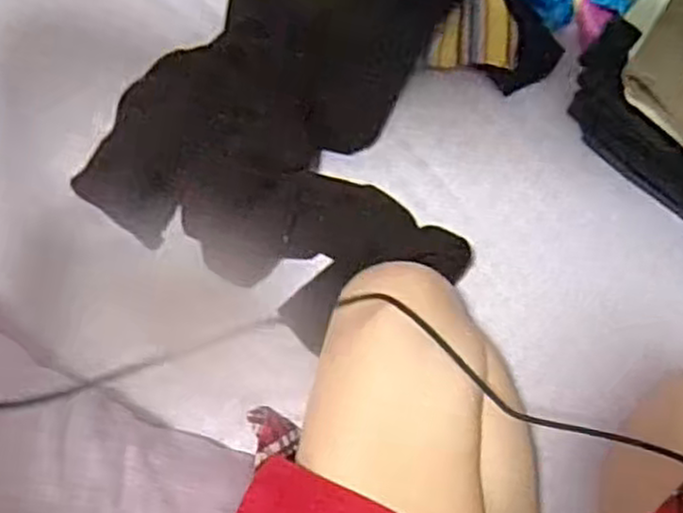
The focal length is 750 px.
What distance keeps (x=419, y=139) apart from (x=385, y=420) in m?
0.28

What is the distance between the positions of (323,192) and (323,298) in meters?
0.10

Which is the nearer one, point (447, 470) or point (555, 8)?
point (447, 470)

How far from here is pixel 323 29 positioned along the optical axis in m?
0.73

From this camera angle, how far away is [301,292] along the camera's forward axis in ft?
2.23

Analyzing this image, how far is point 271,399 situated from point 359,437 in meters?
0.13

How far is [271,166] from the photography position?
696mm

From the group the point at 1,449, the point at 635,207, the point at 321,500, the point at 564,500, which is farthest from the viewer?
the point at 635,207

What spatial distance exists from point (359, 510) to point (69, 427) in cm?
21.6

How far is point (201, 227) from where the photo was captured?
68.3cm

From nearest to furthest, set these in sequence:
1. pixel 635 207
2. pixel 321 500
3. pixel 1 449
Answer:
pixel 1 449
pixel 321 500
pixel 635 207

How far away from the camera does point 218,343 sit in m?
0.67

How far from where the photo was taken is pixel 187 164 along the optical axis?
690 millimetres

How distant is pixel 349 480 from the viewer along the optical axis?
21.63 inches

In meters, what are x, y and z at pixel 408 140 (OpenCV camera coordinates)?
(0.064, -0.103, 0.713)

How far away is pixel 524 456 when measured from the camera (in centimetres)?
60.9

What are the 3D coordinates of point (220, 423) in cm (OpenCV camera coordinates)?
(-10.4, 14.7, 64.8)

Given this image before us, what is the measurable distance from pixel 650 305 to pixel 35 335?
0.55m

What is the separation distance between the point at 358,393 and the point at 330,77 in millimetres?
306

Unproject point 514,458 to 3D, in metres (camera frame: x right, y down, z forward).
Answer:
(0.146, 0.170, 0.604)

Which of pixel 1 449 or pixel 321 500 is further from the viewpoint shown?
pixel 321 500

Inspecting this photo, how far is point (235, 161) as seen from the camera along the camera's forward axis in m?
0.69

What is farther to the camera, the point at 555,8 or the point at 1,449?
the point at 555,8
